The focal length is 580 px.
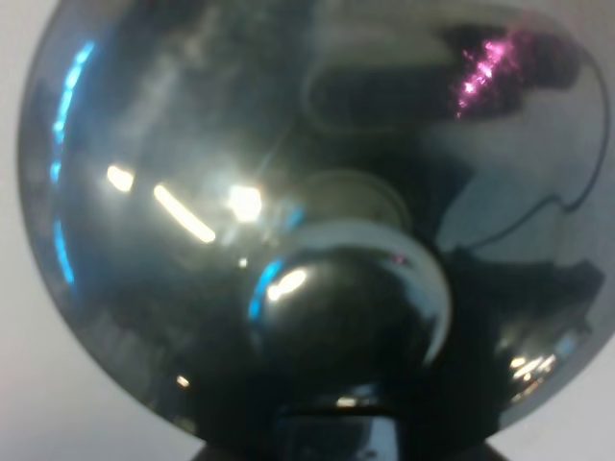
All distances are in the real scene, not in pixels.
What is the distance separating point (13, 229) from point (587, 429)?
8.38 inches

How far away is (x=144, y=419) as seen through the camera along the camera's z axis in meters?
0.219

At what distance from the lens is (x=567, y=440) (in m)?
0.219

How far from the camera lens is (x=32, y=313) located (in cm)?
20.1

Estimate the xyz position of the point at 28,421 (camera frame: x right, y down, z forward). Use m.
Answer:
(-0.105, 0.070, 0.220)

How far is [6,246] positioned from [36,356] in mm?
43

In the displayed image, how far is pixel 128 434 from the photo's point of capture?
22.3 cm

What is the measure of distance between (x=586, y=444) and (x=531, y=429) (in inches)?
0.96

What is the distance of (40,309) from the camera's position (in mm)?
201

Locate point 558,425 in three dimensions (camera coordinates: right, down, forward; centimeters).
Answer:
(9.0, 7.0, 21.5)

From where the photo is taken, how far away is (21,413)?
8.62 inches

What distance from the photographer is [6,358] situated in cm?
20.7

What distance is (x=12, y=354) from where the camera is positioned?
20.7 centimetres

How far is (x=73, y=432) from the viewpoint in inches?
8.77

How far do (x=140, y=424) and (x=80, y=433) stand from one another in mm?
24

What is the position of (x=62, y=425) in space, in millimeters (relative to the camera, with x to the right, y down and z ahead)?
(-92, 73, 221)
